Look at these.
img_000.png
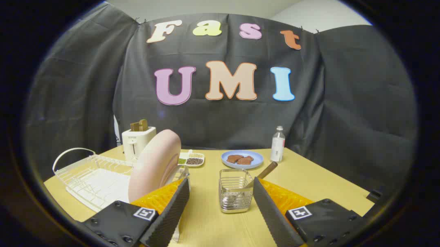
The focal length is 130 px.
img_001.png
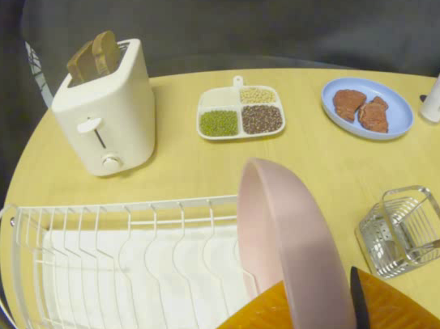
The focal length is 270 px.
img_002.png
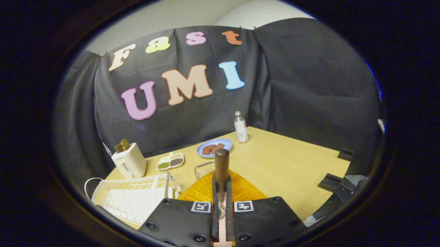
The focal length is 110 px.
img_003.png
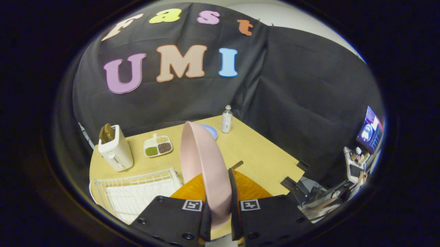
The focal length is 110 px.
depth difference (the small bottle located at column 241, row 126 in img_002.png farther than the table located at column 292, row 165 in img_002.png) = 11.5 inches
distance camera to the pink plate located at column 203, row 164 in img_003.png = 3.4 inches
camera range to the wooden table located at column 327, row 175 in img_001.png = 15.3 inches
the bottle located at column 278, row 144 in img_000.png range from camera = 23.0 inches
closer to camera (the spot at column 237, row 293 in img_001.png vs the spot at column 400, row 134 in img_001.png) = the spot at column 237, row 293 in img_001.png
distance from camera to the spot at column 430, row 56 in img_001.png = 23.6 inches
